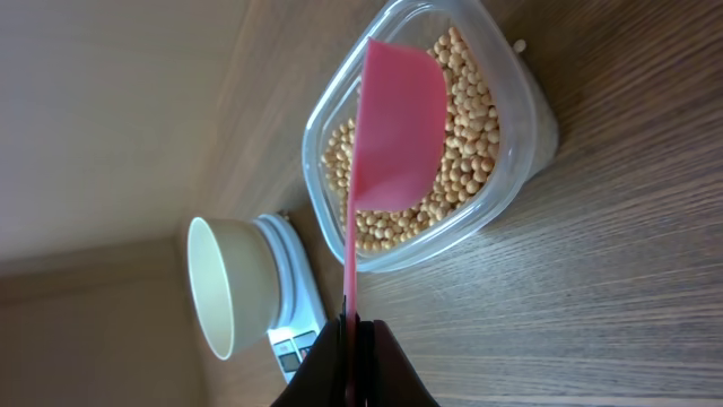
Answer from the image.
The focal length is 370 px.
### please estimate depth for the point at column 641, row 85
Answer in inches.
6 in or so.

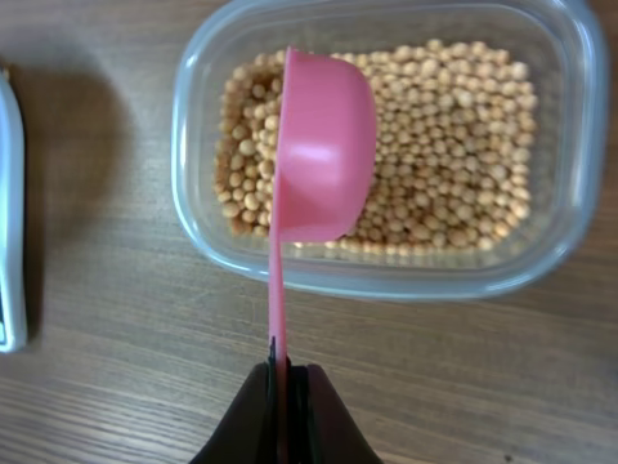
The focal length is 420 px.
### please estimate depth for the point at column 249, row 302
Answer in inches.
10 in or so.

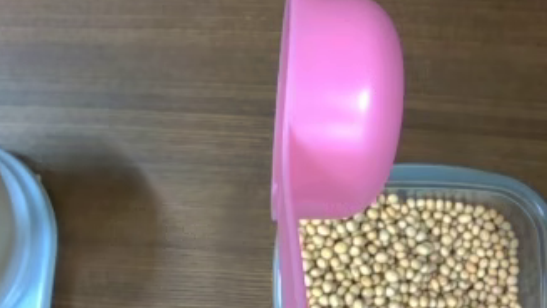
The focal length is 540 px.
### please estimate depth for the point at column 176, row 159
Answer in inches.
16 in or so.

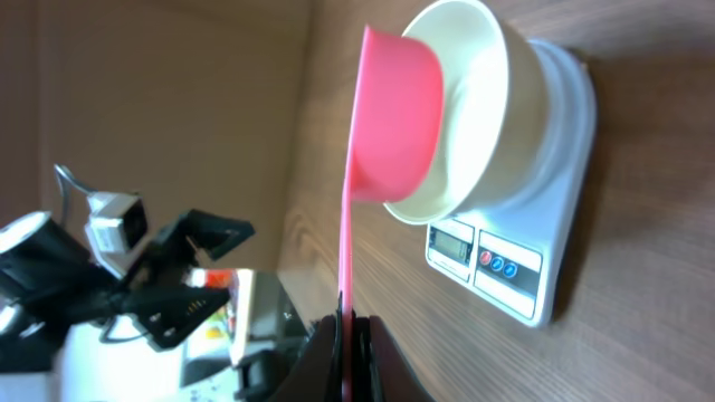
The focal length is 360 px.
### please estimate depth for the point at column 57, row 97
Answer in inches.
32 in or so.

